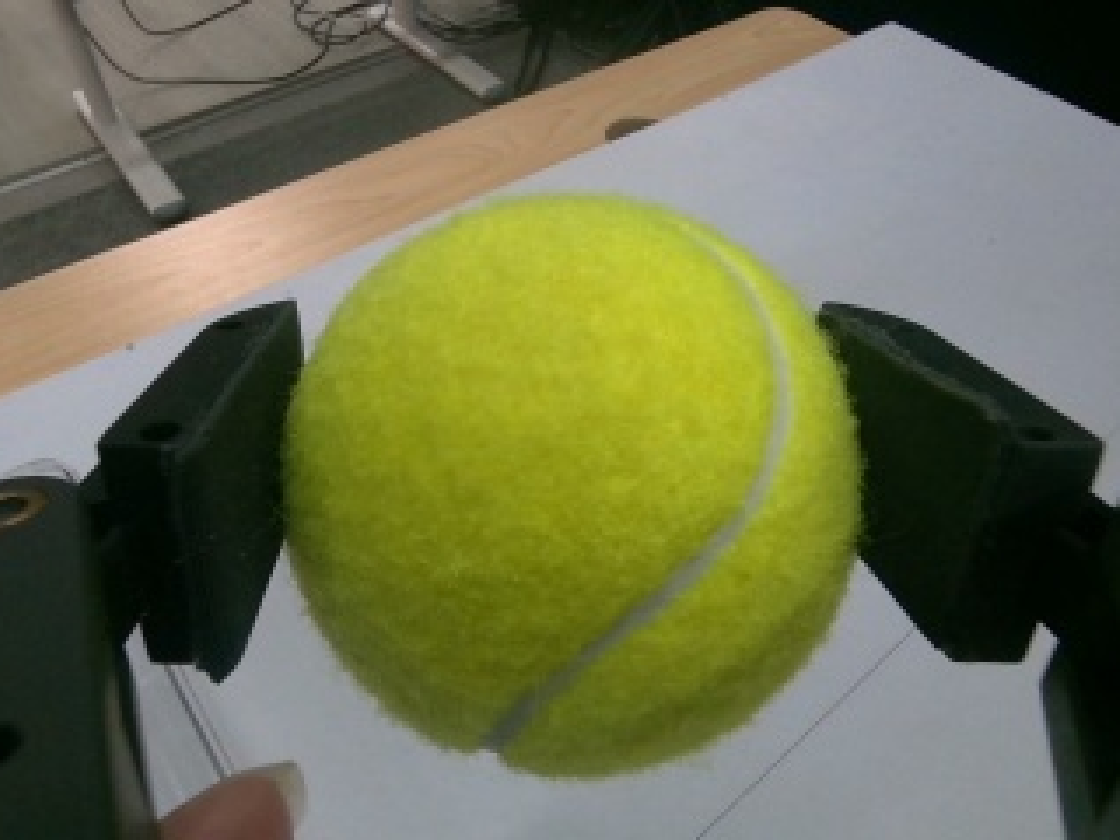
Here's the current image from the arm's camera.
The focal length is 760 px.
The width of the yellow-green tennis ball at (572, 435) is 6.7 centimeters.
